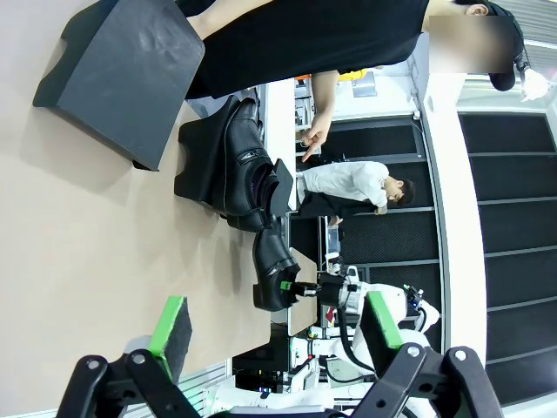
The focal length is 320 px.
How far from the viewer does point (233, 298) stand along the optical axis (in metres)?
0.87

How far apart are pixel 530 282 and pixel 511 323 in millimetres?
690

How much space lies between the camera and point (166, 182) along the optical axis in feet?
1.93

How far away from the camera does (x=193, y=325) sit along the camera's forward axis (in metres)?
0.64

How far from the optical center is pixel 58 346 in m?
0.31

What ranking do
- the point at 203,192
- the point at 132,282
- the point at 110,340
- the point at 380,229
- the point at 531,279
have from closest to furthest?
the point at 110,340 < the point at 132,282 < the point at 203,192 < the point at 531,279 < the point at 380,229

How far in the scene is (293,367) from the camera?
2.06m

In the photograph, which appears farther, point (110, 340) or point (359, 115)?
point (359, 115)

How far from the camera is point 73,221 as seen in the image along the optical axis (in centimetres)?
36.0

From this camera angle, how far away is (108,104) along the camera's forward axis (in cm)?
34.7

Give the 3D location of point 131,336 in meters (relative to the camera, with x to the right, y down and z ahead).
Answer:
(-0.236, 0.198, 0.446)

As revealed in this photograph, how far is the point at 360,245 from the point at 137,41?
5194 millimetres

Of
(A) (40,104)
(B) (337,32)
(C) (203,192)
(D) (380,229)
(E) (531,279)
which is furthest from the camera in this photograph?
(D) (380,229)

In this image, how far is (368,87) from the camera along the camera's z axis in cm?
527.9

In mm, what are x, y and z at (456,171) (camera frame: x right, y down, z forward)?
(2835, -676, 4442)

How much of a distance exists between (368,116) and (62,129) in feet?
19.01

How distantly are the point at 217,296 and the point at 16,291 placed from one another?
0.54 meters

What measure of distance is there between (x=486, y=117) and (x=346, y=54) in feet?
16.86

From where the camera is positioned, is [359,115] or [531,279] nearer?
[531,279]

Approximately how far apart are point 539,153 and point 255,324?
215.96 inches

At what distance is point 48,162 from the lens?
1.044 feet

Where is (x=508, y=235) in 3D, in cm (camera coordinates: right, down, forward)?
(352.5, 33.4, 391.9)
